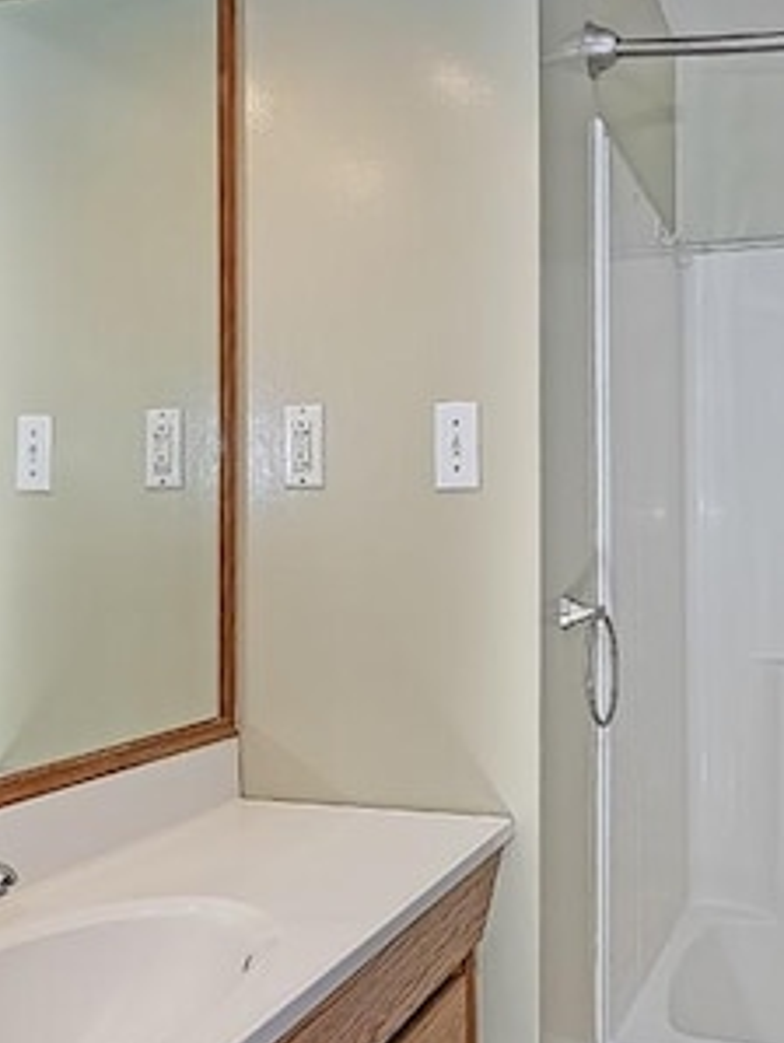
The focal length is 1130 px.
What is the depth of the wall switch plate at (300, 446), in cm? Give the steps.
Opposite edges: (303, 403), (303, 490)
Physical size ≈ 12.2 cm
Size in pixels = 490 − 403 = 87 px
Depth = focal length × physical size / size in pixels = 1130 × 12.2 / 87 = 158.5 cm
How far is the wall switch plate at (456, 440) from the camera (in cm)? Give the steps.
Opposite edges: (456, 400), (457, 492)
Physical size ≈ 12.2 cm
Size in pixels = √((457 − 456)² + (492 − 400)²) = 92 px
Depth = focal length × physical size / size in pixels = 1130 × 12.2 / 92 = 149.8 cm
